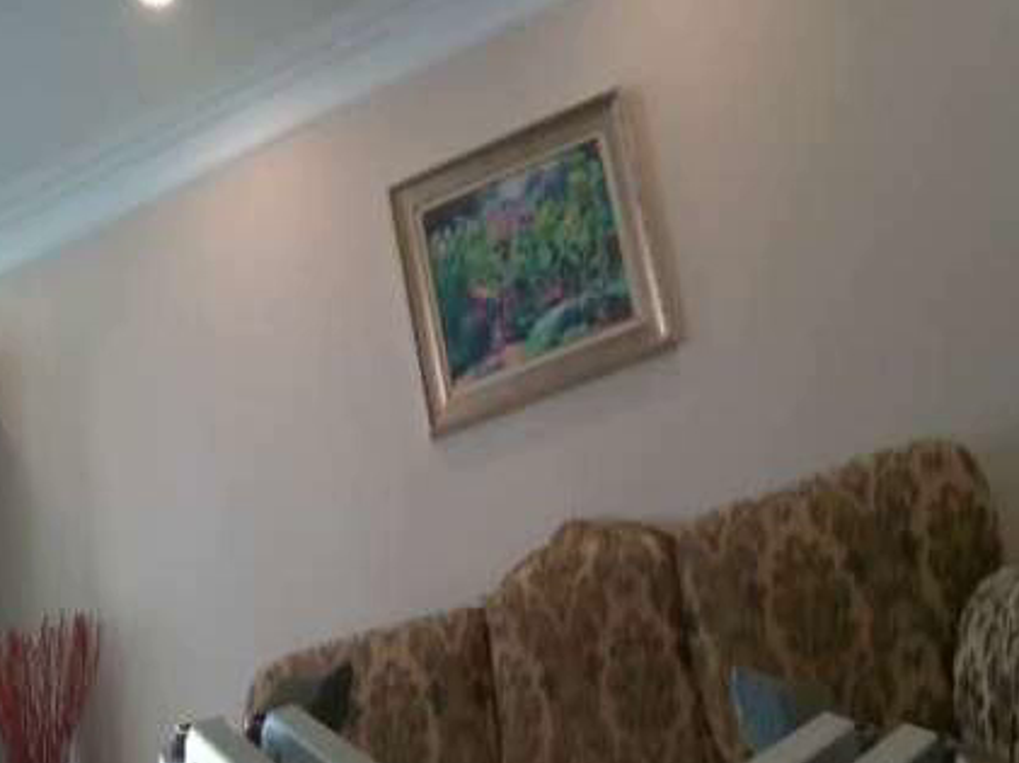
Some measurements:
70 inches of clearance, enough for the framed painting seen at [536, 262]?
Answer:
yes
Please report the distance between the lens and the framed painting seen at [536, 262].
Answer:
Close to 249.8 centimeters.
